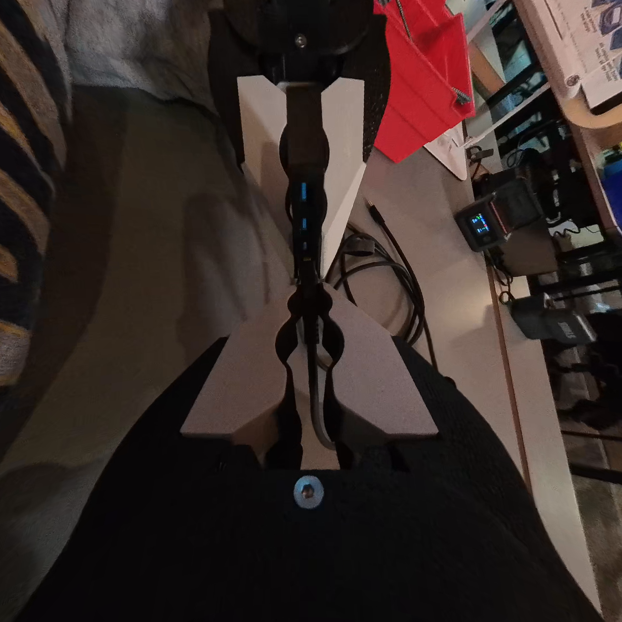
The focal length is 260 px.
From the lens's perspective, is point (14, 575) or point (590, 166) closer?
point (14, 575)

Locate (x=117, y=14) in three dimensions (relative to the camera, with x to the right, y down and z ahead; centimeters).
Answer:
(-11.3, -17.3, 15.3)

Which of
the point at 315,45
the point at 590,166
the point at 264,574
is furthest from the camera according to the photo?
the point at 590,166

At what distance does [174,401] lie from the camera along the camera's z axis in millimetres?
73

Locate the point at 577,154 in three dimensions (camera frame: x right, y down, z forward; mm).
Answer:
(1505, -886, 1476)

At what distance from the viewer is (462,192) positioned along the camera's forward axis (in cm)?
48.1

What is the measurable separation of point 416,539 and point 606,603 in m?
3.563

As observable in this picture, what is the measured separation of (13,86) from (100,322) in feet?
0.362

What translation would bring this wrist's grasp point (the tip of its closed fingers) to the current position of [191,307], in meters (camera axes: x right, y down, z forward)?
(-0.084, 0.011, 0.030)

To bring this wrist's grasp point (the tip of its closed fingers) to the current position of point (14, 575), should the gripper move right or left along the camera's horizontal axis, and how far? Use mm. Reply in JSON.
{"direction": "left", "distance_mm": 132}

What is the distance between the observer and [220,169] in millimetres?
221

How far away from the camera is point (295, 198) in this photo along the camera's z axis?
9.4 centimetres

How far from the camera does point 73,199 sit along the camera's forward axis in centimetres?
16.1

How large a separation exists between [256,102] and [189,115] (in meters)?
0.127

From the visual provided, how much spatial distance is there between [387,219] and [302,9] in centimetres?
23.4

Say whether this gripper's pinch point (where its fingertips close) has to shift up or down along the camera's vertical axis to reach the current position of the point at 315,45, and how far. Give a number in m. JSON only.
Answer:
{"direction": "up", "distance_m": 0.115}

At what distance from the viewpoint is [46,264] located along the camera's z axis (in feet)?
0.481

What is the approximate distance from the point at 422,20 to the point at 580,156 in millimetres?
1671

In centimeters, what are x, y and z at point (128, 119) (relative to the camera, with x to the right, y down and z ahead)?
(-13.2, -13.9, 18.9)

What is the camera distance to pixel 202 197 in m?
0.206

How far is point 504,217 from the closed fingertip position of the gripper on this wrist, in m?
0.431

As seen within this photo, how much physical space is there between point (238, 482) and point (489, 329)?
47.3 centimetres

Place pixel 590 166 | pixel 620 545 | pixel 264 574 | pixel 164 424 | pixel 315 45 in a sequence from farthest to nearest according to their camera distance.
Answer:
1. pixel 620 545
2. pixel 590 166
3. pixel 315 45
4. pixel 164 424
5. pixel 264 574

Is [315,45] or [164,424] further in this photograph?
[315,45]

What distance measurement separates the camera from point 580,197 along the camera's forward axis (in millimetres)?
1384

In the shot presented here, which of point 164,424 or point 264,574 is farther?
point 164,424

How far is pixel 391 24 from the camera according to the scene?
9.10 inches
